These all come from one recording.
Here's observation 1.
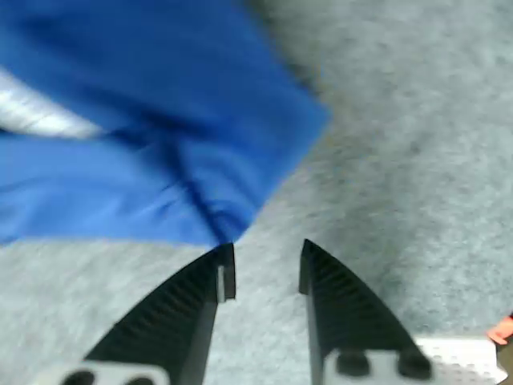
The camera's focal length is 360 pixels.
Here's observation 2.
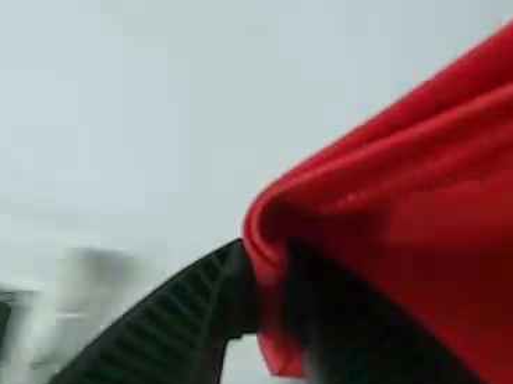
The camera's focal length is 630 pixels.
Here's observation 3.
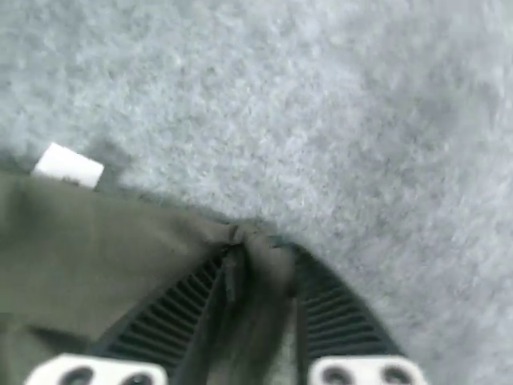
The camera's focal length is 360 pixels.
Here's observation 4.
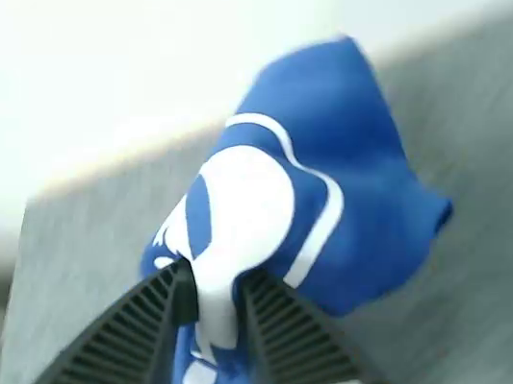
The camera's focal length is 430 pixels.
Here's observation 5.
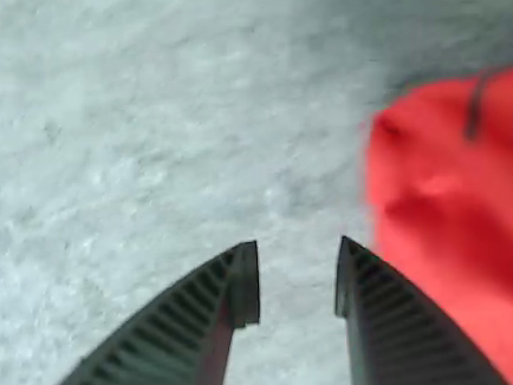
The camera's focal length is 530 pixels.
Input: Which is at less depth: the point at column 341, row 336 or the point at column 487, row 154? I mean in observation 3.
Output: point at column 341, row 336
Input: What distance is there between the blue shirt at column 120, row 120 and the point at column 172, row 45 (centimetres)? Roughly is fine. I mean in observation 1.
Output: 4
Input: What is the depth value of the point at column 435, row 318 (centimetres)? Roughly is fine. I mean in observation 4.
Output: 30
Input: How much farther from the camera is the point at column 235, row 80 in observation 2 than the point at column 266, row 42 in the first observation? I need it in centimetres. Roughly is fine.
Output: 30
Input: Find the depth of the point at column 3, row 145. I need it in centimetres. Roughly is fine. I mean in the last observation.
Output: 23
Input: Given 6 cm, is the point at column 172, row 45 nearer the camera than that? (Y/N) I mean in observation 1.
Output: N
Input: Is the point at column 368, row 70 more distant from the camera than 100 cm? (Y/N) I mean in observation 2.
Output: N
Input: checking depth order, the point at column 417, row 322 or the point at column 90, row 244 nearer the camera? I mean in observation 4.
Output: point at column 417, row 322
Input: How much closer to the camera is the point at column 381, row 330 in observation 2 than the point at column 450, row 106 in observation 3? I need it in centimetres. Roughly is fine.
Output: 3
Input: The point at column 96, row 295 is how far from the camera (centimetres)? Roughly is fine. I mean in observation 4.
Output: 43
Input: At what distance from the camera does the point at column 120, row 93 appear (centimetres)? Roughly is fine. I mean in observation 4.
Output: 41
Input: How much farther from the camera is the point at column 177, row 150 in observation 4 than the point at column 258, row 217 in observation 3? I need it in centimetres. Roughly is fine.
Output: 34
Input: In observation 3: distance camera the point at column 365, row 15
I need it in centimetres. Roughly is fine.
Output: 12
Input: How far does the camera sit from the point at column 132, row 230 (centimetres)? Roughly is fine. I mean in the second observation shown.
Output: 53
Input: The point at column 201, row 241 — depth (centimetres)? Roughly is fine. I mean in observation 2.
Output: 55
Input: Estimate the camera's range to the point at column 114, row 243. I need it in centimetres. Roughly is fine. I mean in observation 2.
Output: 54
